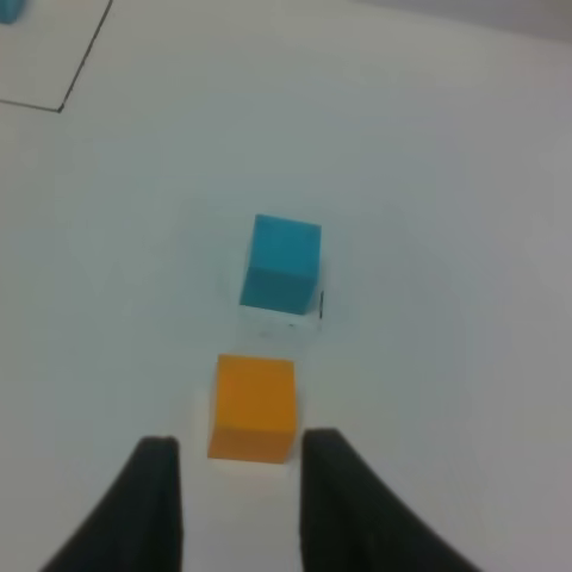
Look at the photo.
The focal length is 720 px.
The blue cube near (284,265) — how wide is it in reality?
41 mm.
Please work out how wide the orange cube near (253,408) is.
40 mm.
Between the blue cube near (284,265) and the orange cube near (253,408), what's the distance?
96 mm.
